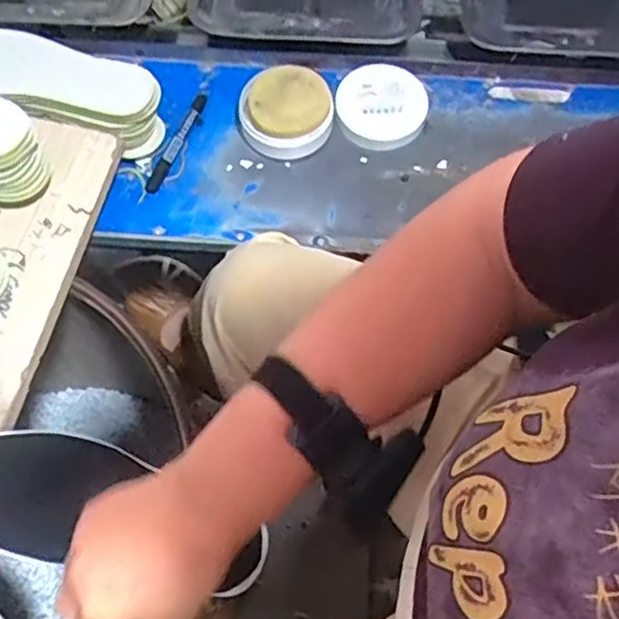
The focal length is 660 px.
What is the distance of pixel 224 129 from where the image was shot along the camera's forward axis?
0.78 metres

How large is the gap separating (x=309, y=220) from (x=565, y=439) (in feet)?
1.64

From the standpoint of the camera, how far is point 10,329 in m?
0.60

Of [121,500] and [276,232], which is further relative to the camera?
[276,232]

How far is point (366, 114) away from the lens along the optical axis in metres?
0.78

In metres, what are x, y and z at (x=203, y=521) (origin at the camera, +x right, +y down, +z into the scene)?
(-0.058, 0.115, 0.358)

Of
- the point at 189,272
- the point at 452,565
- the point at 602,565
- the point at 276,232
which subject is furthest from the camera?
the point at 189,272

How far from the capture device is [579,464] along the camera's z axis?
0.794 ft

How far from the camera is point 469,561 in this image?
0.27 metres

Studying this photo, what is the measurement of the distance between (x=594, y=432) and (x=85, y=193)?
568mm

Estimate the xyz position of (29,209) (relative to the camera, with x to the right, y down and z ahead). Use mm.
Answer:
(-279, -99, 659)

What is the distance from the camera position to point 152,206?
0.73m

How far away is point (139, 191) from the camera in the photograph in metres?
0.73

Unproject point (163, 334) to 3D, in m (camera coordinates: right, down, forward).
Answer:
(-0.236, 0.041, 1.069)

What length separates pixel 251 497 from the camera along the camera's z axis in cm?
35.8

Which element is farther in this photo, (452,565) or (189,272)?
(189,272)

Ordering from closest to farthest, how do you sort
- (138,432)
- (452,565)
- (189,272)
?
(452,565) < (138,432) < (189,272)

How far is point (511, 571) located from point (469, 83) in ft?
2.29

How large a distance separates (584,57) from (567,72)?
0.083 feet

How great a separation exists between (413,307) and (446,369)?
43 millimetres

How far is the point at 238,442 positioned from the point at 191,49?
2.165 ft

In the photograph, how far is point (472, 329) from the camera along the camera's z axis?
1.234 ft
